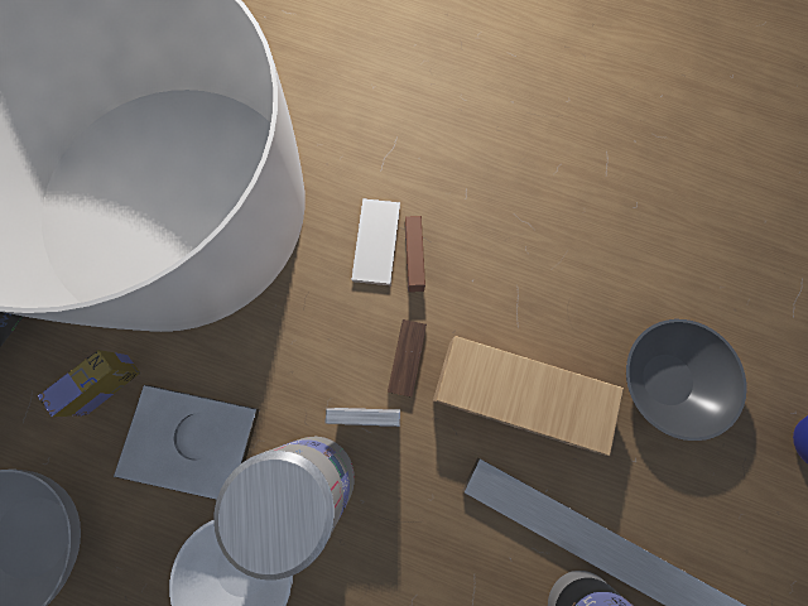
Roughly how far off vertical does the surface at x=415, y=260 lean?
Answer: 89 degrees
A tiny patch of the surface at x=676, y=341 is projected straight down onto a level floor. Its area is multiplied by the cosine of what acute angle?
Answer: 41 degrees
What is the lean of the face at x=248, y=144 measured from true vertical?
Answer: 90 degrees
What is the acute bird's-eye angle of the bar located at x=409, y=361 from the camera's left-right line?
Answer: 78 degrees
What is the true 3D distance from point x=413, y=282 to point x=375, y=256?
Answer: 4 cm
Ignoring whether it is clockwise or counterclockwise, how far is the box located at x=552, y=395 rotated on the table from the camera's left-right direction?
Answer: 17 degrees
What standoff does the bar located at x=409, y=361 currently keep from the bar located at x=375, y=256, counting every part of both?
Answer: 3 cm
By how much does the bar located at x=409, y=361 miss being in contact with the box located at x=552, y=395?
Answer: 2 cm
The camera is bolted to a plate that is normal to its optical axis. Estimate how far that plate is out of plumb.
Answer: 77 degrees
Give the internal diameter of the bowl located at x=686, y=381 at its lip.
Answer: 9 cm
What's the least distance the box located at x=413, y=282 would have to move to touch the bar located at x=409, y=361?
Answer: 3 cm
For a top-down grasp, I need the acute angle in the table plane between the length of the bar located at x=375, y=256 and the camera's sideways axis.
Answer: 84 degrees
